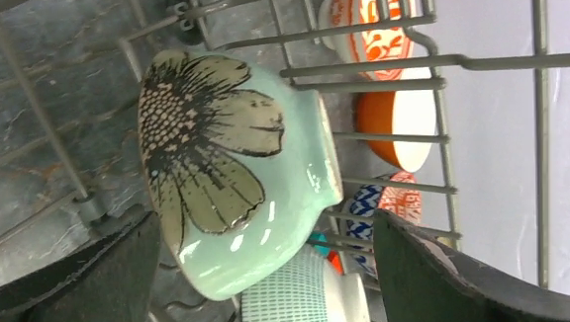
Seen from the camera, the point at (282, 206) lies at a depth of 16.4 centimetres.
The point at (280, 126) sits 16.8 centimetres from the camera.
Of the point at (501, 25) and the point at (185, 136), the lower depth value goes to the point at (185, 136).
Looking through the camera, the point at (168, 54) is about 17.9 centimetres away.
The camera is separated from the point at (548, 57) by 16.7 centimetres.
The distance between the lens and the point at (146, 219) is 12.7 centimetres.
The distance of the point at (280, 126) from the point at (185, 136) is about 3.7 centimetres.
